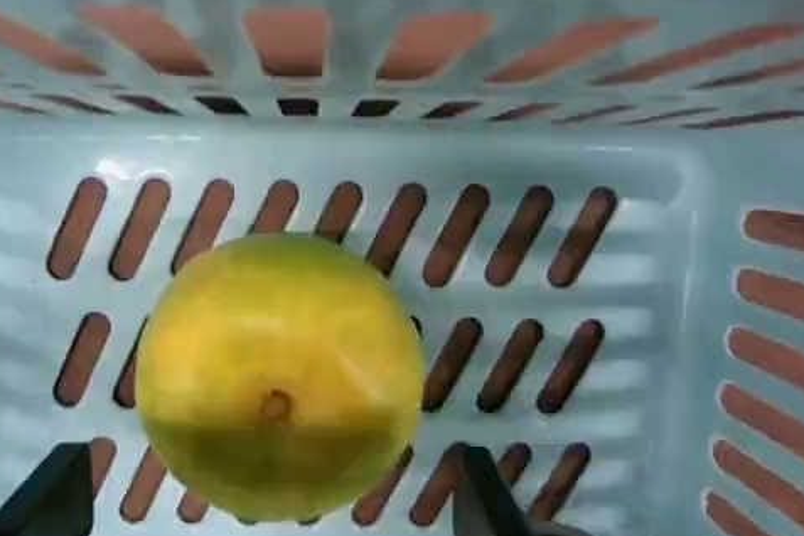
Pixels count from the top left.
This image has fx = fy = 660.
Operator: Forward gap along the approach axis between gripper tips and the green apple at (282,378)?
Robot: 0.5in or so.
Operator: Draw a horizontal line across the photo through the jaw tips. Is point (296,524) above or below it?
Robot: Point (296,524) appears below the jaw tips in the photo.
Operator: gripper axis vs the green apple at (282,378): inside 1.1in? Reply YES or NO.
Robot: YES
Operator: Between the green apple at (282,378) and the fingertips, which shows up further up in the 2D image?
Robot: In the 2D image, the green apple at (282,378) appears further up.
